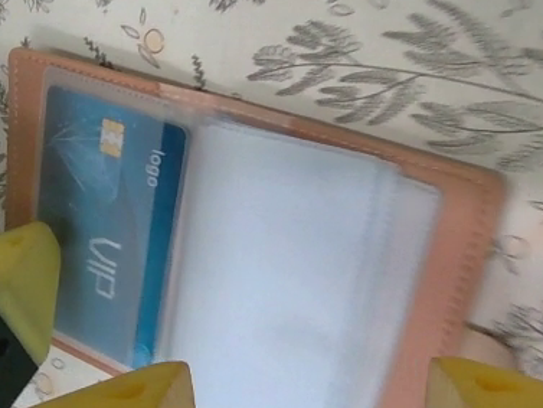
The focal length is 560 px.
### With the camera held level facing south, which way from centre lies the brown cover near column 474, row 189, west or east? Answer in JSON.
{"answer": "west"}

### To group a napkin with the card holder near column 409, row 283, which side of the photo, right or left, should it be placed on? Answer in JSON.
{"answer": "right"}

